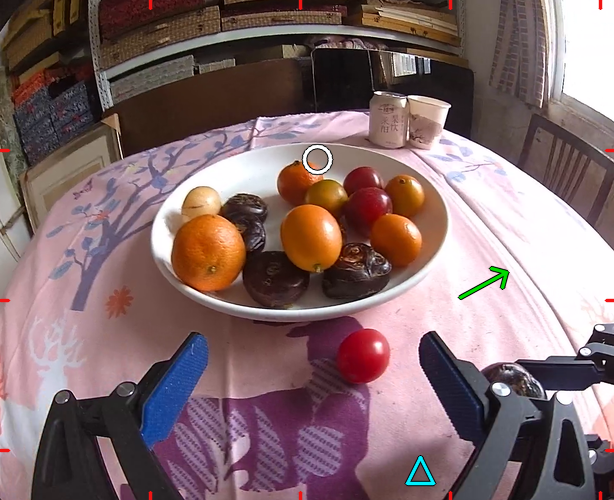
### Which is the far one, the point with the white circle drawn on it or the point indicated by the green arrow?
point with the white circle drawn on it

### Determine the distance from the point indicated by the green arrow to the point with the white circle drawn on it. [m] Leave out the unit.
0.25

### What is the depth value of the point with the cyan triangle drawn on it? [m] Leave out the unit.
0.09

